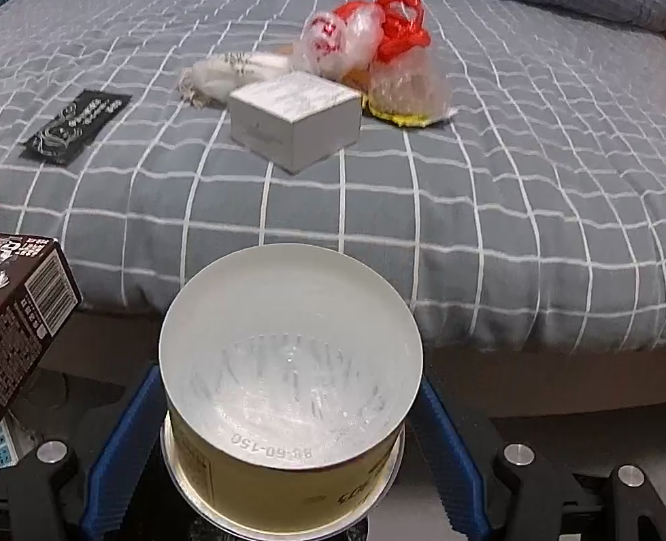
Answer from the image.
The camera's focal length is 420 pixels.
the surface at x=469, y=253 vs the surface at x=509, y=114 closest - the surface at x=469, y=253
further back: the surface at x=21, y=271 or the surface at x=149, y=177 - the surface at x=149, y=177
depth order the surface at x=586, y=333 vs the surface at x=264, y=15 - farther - the surface at x=264, y=15
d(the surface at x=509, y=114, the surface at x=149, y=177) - 13 in
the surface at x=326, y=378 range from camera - 4 in
